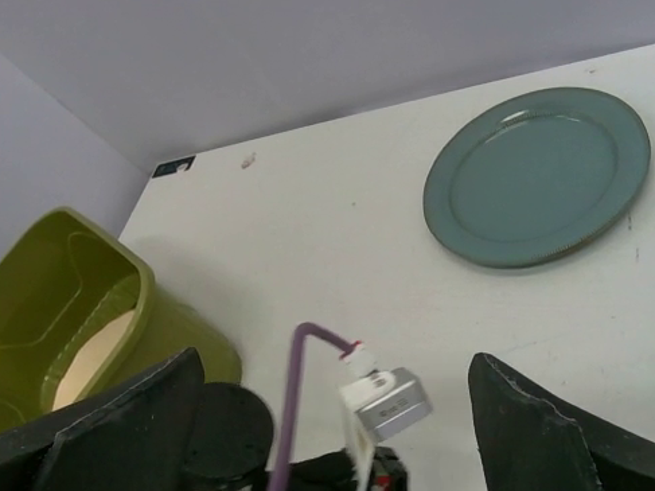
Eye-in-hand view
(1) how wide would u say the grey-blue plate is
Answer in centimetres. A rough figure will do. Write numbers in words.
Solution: Twenty-two centimetres
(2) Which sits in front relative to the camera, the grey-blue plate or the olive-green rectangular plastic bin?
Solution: The grey-blue plate
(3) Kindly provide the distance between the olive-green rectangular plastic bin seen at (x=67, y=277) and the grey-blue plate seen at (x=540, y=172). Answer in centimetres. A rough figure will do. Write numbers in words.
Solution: Sixty-six centimetres
